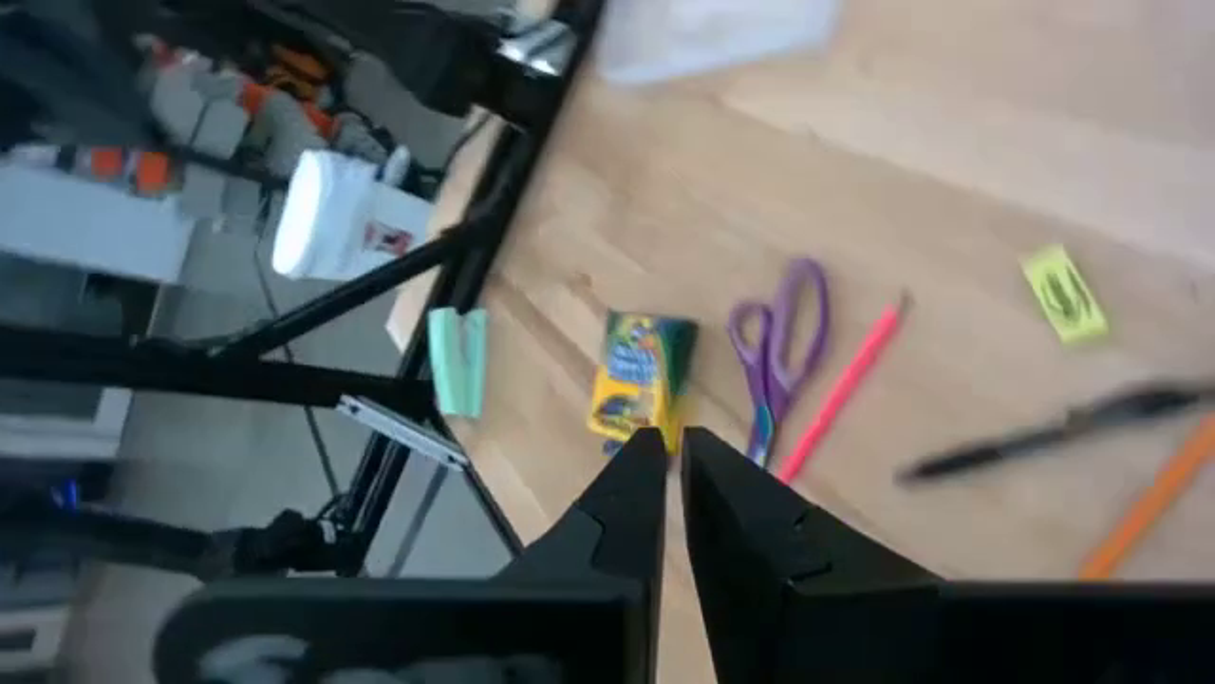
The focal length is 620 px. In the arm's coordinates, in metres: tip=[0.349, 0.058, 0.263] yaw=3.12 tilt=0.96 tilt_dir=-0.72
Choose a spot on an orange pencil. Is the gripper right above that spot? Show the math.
Orange pencil: at (1183, 466)
Going straight down, the gripper lands at: (1055, 460)
Error right in the image ≈ 0.045 m
Error up in the image ≈ -0.002 m
Image right, in the arm's axes = (cos(yaw), sin(yaw)) = (cos(3.12), sin(3.12)) = (-1.000, 0.022)
Image up, in the arm's axes = (-sin(yaw), cos(yaw)) = (-0.022, -1.000)
Move = error right · image right + error up · image up = 0.045 · (-1.000, 0.022) + (-0.002) · (-0.022, -1.000) = (-0.045, 0.003) m
New position = tip + move = (0.349, 0.058) + (-0.045, 0.003) = (0.304, 0.061) m
Distance to move = √((-0.045)² + 0.003²) = 0.045 m
Lined up (within 0.02 m)? 0.045 ≥ 0.02, so no
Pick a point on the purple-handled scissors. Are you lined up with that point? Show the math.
Purple-handled scissors: at (773, 382)
Going straight down, the gripper lands at: (1055, 460)
Error right in the image ≈ -0.145 m
Error up in the image ≈ 0.052 m
Image right, in the arm's axes = (cos(yaw), sin(yaw)) = (cos(3.12), sin(3.12)) = (-1.000, 0.022)
Image up, in the arm's axes = (-sin(yaw), cos(yaw)) = (-0.022, -1.000)
Move = error right · image right + error up · image up = -0.145 · (-1.000, 0.022) + 0.052 · (-0.022, -1.000) = (0.144, -0.055) m
New position = tip + move = (0.349, 0.058) + (0.144, -0.055) = (0.493, 0.003) m
Distance to move = √(0.144² + (-0.055)²) = 0.154 m
Lined up (within 0.02 m)? 0.154 ≥ 0.02, so no
